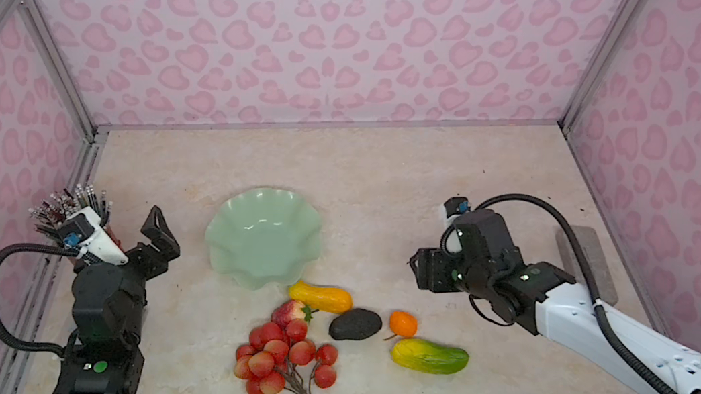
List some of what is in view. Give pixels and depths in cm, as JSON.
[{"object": "aluminium diagonal frame bar", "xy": [1, 1], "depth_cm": 89.3}]
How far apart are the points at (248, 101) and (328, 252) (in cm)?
42.8
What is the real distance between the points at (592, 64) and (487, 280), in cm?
71.6
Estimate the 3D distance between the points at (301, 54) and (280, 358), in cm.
64.1
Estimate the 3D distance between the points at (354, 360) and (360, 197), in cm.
35.7
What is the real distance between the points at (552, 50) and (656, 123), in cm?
25.7
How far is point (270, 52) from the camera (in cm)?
111.1
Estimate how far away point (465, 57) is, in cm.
112.5
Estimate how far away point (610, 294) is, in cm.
91.4
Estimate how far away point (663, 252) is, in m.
0.970
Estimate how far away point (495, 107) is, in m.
1.231
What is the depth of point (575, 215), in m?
1.070
